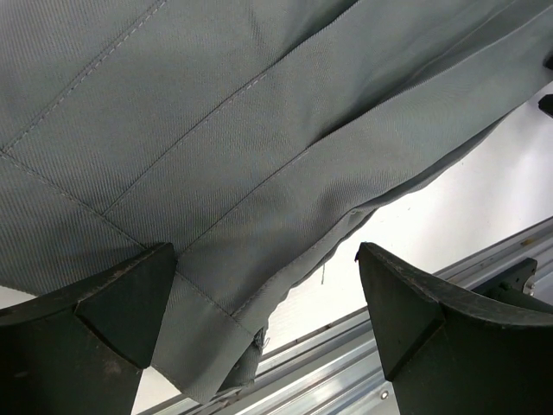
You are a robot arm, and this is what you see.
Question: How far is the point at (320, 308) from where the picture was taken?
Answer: roughly 251 mm

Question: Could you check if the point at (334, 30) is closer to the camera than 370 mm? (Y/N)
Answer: Y

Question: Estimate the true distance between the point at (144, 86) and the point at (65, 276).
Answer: roughly 82 mm

